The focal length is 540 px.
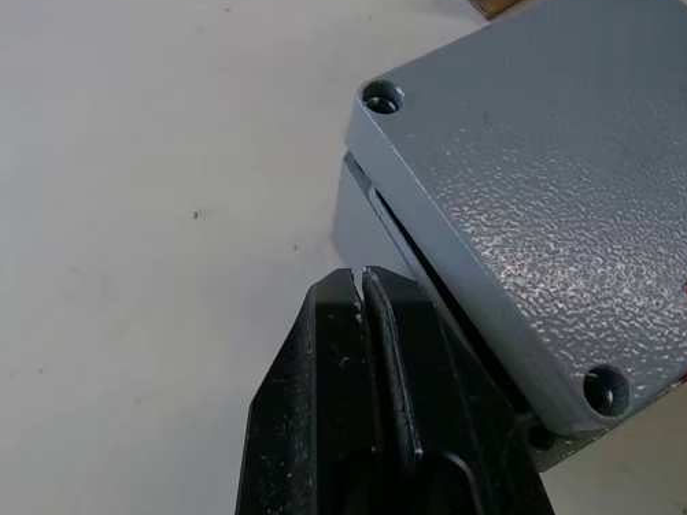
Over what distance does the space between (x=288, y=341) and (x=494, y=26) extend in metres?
0.07

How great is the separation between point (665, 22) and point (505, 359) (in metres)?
0.07

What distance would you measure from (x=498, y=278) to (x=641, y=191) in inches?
1.20

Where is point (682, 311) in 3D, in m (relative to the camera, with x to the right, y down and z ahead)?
(0.050, 0.008, 0.083)

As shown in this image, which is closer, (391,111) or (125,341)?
(391,111)

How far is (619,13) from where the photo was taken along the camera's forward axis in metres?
0.10

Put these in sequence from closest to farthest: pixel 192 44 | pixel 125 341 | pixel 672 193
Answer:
pixel 672 193, pixel 125 341, pixel 192 44

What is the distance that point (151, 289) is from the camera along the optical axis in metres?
0.13

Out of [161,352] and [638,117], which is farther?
[161,352]

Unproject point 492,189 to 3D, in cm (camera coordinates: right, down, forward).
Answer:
(2.4, -1.1, 8.8)

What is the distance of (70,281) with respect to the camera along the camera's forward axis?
132 millimetres

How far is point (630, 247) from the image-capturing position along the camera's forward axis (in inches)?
3.39

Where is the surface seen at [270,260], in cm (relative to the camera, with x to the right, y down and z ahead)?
(-1.9, 0.1, 14.0)

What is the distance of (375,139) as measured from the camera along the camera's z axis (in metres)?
0.09

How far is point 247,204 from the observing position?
0.478 ft

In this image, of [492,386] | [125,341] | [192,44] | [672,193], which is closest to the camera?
[492,386]

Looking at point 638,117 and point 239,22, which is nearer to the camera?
point 638,117

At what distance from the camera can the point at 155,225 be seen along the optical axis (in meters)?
0.14

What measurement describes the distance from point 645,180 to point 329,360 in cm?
6.2

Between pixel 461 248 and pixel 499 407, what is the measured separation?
2.6 centimetres

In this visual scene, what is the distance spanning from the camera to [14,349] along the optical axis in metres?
0.12

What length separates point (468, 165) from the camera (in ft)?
0.29

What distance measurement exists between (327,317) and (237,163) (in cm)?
8.6
